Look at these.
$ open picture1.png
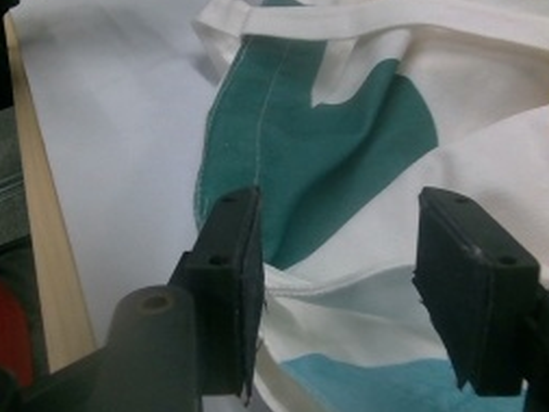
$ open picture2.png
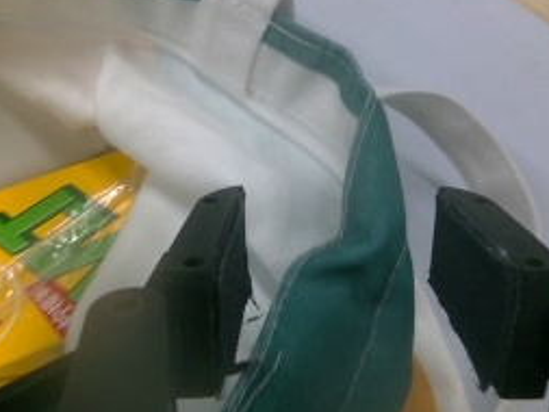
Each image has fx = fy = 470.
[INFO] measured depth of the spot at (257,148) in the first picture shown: 0.21 m.
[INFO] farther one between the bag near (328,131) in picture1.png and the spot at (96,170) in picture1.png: The spot at (96,170) in picture1.png.
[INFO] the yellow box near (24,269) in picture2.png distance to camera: 0.15 m.
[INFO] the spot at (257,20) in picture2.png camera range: 0.13 m.
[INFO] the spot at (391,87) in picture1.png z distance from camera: 0.21 m.
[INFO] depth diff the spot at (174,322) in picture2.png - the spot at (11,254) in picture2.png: -0.09 m.
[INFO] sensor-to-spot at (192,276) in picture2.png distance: 0.07 m.
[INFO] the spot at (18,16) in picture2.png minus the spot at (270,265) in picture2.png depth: 0.05 m.
